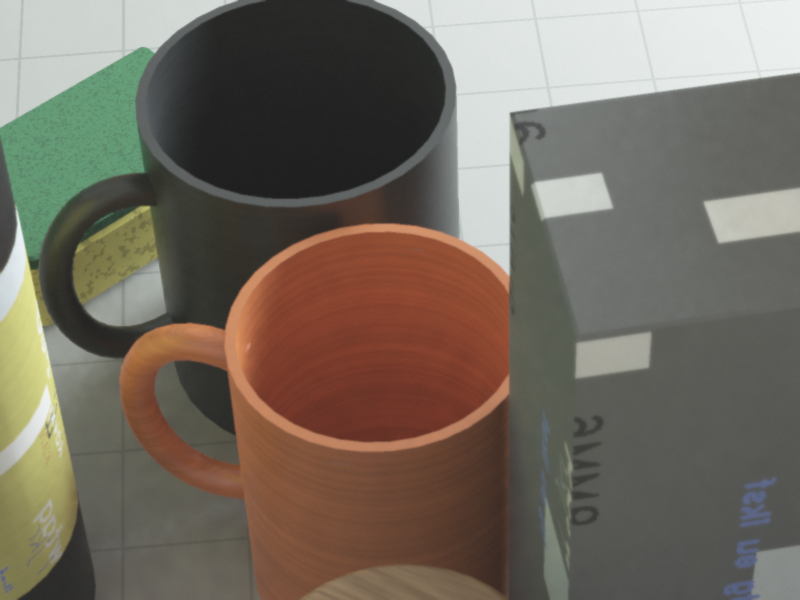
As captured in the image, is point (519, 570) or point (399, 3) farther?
point (399, 3)

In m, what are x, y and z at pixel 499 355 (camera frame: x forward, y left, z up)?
(0.646, -0.028, -0.015)

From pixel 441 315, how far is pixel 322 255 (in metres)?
0.041

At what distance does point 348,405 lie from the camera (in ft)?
2.258

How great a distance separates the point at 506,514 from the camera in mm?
632

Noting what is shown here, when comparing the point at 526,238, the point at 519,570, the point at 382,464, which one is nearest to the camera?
the point at 526,238

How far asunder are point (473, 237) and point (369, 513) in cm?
18.9

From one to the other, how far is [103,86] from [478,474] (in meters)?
0.241

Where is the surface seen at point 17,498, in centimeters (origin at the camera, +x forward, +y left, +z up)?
(60.7, 9.9, -5.2)

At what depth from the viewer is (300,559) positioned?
63.0 centimetres

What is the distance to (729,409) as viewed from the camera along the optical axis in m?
0.502

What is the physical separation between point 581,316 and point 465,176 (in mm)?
316

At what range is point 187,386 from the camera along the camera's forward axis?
725 mm

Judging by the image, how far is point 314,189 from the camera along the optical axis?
0.755 m

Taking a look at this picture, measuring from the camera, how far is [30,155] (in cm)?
75.9

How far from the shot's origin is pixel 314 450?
590 mm

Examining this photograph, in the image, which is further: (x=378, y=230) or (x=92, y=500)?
(x=92, y=500)

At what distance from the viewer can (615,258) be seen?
492 millimetres

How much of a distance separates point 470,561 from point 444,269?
3.15 inches

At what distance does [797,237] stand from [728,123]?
3.7cm

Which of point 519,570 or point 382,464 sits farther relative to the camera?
point 519,570

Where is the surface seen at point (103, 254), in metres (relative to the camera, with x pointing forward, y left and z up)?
(0.749, 0.095, 0.015)

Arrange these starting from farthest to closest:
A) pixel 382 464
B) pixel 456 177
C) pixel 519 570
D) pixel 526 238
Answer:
pixel 456 177 → pixel 519 570 → pixel 382 464 → pixel 526 238
